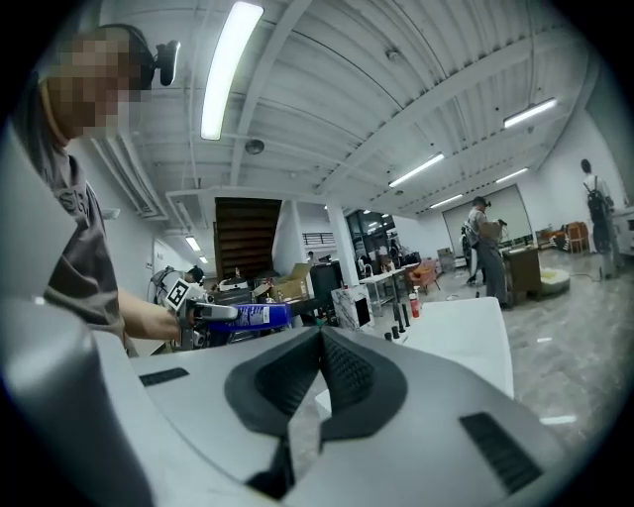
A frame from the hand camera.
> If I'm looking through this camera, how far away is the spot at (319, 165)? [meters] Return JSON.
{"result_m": 2.3}
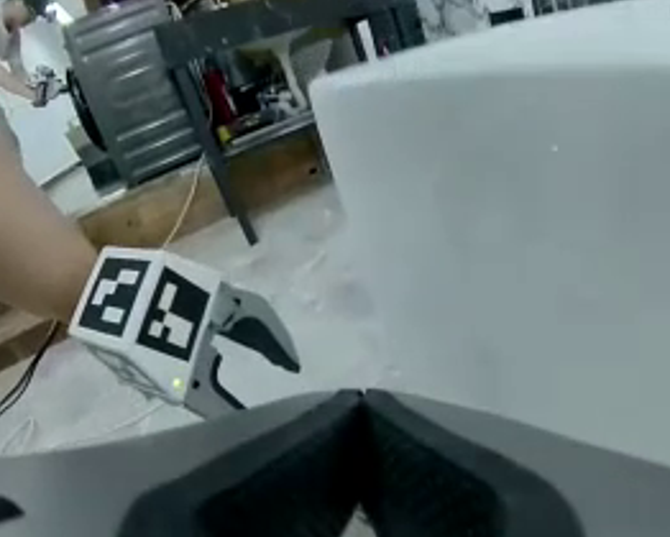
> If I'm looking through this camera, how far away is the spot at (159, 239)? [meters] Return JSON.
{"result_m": 1.8}
